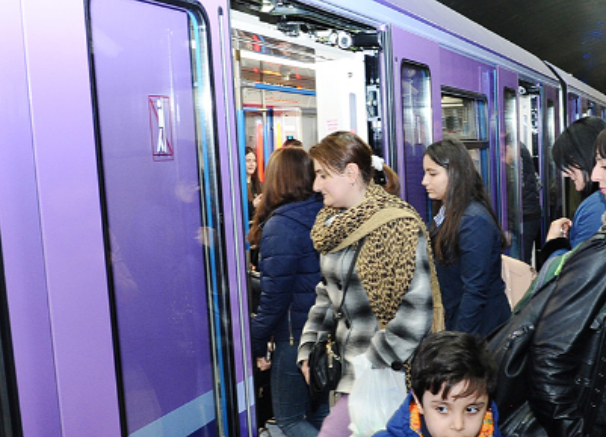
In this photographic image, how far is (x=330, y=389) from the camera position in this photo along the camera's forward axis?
3.87m

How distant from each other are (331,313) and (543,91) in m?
6.56

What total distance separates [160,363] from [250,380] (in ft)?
1.59

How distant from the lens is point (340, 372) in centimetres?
376

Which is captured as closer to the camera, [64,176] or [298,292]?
[64,176]

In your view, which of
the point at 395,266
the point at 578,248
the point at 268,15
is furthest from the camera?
the point at 268,15

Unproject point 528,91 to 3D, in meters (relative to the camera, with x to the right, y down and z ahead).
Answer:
(2.17, -1.22, 9.20)

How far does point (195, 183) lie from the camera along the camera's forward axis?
106 inches

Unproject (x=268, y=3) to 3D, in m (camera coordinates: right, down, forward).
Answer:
(-0.12, -0.77, 3.52)

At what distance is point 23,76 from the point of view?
2.07 m

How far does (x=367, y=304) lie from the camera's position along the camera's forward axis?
358 centimetres

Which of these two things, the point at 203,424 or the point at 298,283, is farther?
the point at 298,283

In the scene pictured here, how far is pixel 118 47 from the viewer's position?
2.42 meters

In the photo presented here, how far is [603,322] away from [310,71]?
581cm

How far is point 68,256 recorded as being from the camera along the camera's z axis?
2.14m

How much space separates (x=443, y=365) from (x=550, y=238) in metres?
2.43

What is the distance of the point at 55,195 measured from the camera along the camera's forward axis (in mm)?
2114

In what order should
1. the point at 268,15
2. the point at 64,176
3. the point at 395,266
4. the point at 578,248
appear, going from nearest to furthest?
the point at 64,176 < the point at 578,248 < the point at 395,266 < the point at 268,15

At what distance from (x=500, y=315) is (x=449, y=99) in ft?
6.44

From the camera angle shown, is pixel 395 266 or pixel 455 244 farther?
pixel 455 244

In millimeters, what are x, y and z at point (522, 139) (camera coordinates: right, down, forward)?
(1981, -710, 8619)

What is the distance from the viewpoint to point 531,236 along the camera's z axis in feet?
28.0

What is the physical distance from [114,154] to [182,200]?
0.32m
